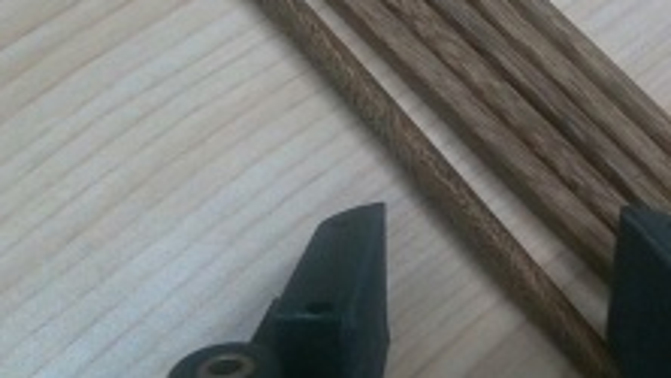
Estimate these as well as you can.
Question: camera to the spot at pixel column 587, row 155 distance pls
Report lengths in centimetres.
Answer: The camera is 11.6 cm from the spot at pixel column 587, row 155.

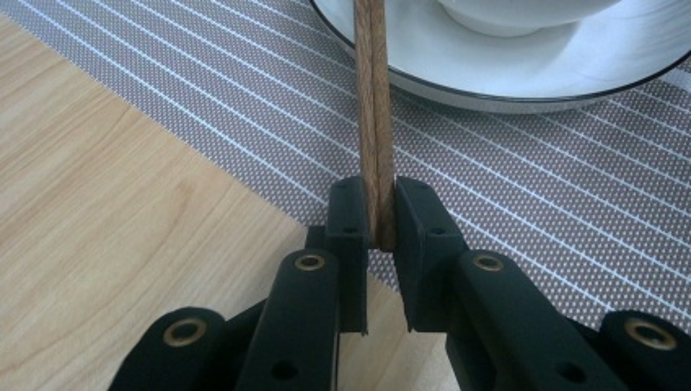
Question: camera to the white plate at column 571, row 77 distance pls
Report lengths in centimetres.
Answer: The camera is 15.0 cm from the white plate at column 571, row 77.

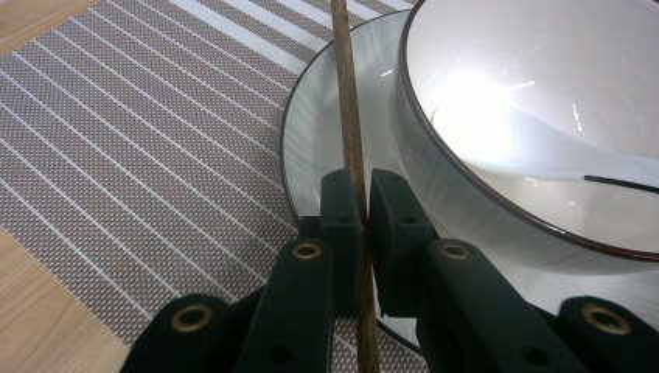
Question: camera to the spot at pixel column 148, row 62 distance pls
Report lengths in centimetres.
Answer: The camera is 19.6 cm from the spot at pixel column 148, row 62.

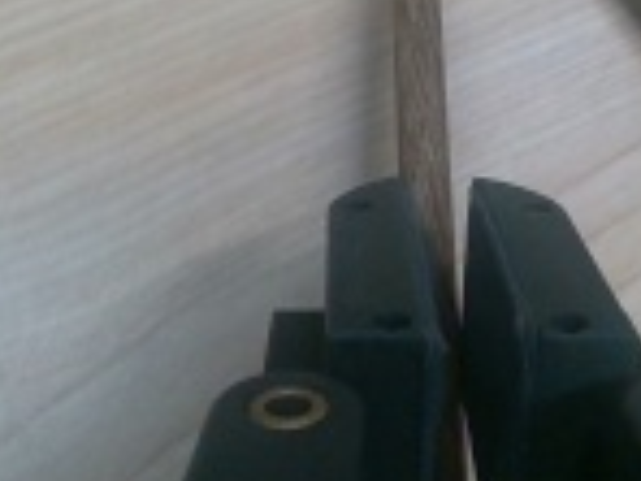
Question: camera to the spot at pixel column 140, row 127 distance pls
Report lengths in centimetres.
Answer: The camera is 13.4 cm from the spot at pixel column 140, row 127.

